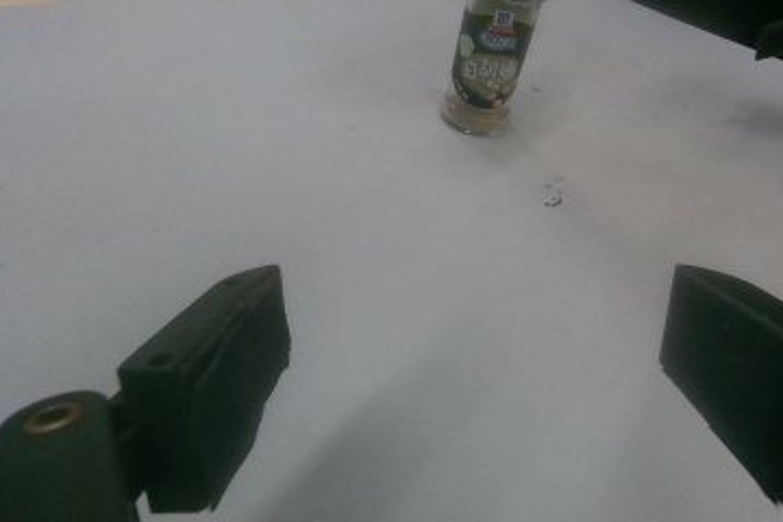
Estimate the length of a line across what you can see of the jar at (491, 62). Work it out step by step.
Actual span ≈ 3.4 cm
Endpoints: (455, 51), (518, 71)
Apparent span = √((518 − 455)² + (71 − 51)²) = 66 px
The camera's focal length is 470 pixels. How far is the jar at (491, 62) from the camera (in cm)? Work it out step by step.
Distance = focal length × actual span / apparent span = 470 × 3.4 / 66 = 24.2 cm
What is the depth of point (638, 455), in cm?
15.4
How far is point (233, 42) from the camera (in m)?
0.30
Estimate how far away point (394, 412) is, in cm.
14.9
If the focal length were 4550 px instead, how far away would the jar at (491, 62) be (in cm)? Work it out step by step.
Distance = focal length × actual span / apparent span = 4550 × 3.4 / 66 = 234.4 cm
